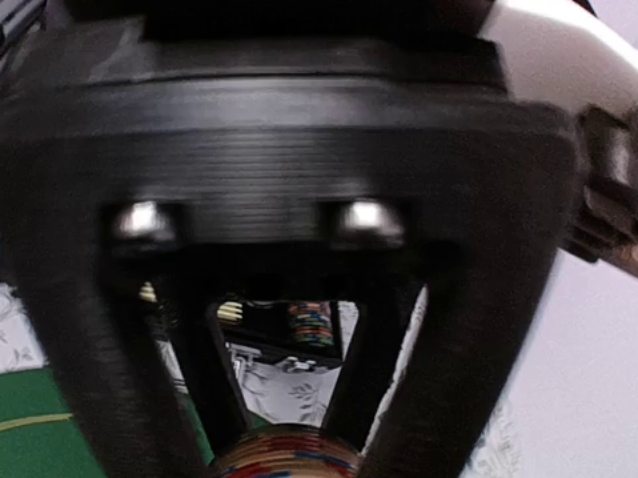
farther-by pixel column 392, row 318 vs pixel column 386, row 119: 54 mm.
lens-to-pixel column 500, row 465 distance: 502 mm.
pixel column 369, row 324 or pixel column 115, row 318 farther away: Pixel column 369, row 324.
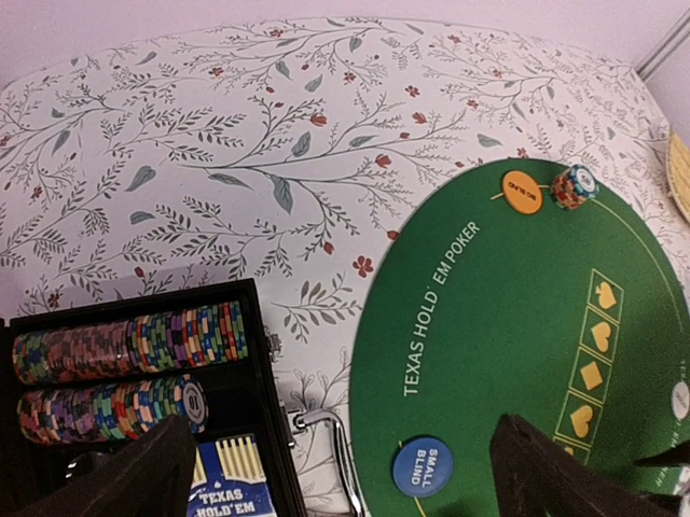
lens-to-pixel column 611, row 83 distance: 488 mm.
pixel column 166, row 428 or pixel column 63, row 331 farther away: Pixel column 63, row 331.
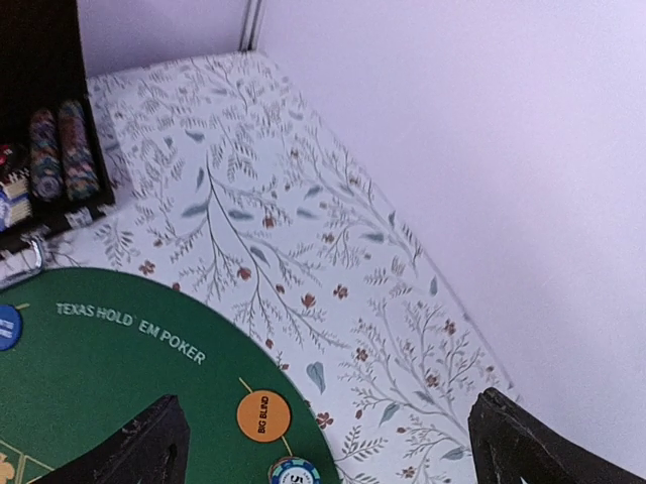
lens-to-pixel column 473, row 316 distance: 407 mm.
pixel column 547, row 86 or pixel column 346, row 343 farther away: Pixel column 346, row 343.
